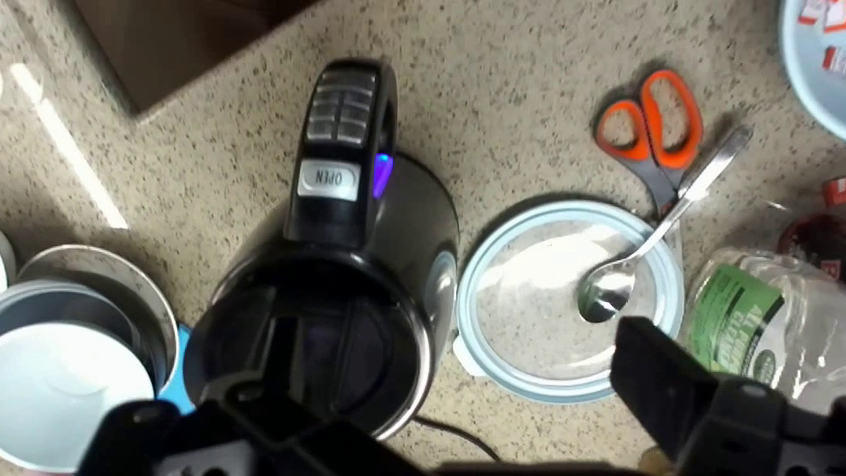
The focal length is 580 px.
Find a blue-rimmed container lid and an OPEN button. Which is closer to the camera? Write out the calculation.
Blue-rimmed container lid: pixel (516, 315), depth: about 52.5 cm
OPEN button: pixel (329, 180), depth: about 28.0 cm
Compare the depths: 28.0 < 52.5
Closer: OPEN button
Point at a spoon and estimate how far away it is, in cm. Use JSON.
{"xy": [608, 287], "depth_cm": 48.7}
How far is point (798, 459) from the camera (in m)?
0.112
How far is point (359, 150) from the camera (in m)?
0.280
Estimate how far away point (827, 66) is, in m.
0.416
